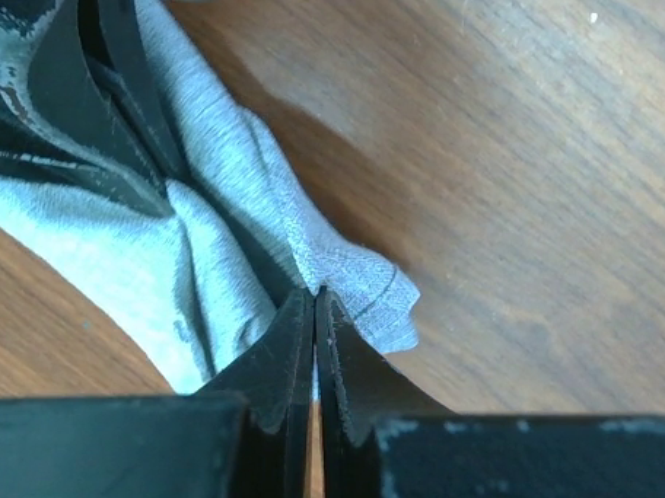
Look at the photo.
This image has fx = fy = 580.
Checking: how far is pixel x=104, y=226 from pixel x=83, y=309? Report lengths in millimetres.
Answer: ~61 mm.
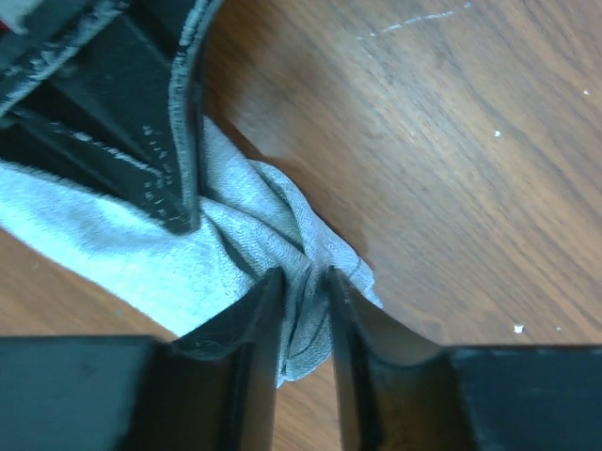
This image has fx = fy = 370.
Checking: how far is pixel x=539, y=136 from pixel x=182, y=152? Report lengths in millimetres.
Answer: ~147 mm.
